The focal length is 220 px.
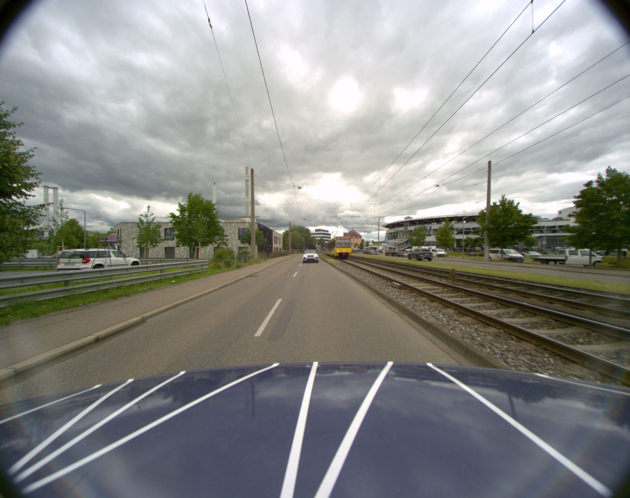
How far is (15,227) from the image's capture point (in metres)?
5.80

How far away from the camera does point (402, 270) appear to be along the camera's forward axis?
16.9 meters

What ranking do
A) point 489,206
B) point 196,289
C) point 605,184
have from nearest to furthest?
point 196,289
point 605,184
point 489,206

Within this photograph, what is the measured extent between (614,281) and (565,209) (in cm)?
8431

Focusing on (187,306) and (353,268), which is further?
(353,268)

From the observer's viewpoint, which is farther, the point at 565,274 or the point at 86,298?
the point at 565,274

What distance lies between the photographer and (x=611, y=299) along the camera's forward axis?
6.62 m

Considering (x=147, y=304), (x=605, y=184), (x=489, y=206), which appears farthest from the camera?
(x=489, y=206)

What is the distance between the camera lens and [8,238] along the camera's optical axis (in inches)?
225

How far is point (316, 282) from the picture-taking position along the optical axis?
11051mm

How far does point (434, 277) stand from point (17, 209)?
16.3 meters

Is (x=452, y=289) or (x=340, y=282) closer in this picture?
(x=452, y=289)

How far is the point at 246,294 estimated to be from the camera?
8.84 metres

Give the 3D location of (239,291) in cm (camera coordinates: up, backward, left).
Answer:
(-170, -935, 323)

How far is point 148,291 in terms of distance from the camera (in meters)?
8.41

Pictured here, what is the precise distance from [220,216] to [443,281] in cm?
2478

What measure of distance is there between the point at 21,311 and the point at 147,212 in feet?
54.3

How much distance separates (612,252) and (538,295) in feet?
68.7

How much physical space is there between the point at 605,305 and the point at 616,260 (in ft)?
62.0

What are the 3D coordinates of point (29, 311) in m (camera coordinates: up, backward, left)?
(-1.49, -5.51, 7.13)

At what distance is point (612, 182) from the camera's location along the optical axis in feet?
53.1

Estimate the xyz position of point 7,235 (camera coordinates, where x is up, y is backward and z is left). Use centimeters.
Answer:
(43, -608, 849)

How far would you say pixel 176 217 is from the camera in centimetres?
2563
